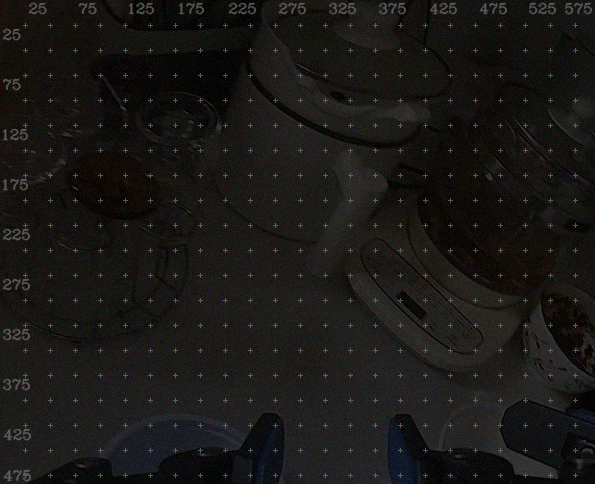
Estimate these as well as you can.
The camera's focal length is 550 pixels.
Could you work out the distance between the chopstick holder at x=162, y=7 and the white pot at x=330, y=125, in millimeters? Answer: 194
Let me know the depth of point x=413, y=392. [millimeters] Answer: 458
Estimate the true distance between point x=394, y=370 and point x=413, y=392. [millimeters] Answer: 26
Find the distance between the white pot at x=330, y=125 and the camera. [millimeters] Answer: 431
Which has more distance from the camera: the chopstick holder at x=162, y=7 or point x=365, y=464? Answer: chopstick holder at x=162, y=7
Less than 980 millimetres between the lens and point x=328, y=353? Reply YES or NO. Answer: YES.
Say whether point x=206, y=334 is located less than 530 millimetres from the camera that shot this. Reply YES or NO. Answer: YES.
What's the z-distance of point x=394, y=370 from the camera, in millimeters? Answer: 468
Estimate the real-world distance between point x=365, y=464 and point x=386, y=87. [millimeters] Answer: 291
